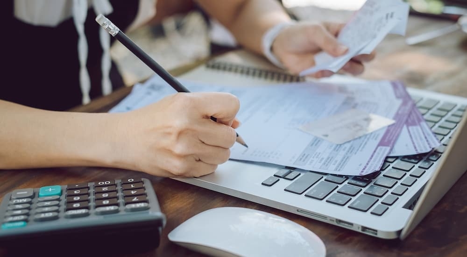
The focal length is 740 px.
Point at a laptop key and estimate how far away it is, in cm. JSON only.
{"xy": [303, 182], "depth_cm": 58.2}
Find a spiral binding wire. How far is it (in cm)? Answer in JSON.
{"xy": [253, 72], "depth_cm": 82.8}
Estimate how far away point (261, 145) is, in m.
0.644
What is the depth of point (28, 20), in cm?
77.3
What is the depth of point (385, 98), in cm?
73.3
